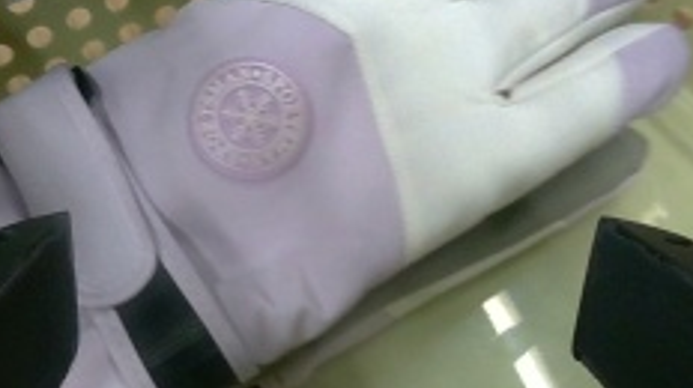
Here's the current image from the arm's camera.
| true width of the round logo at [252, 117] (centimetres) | 2.9 |
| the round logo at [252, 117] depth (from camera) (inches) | 6.3 |
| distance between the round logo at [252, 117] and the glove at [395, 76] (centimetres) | 3.8 |
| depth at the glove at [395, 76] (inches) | 6.4 |
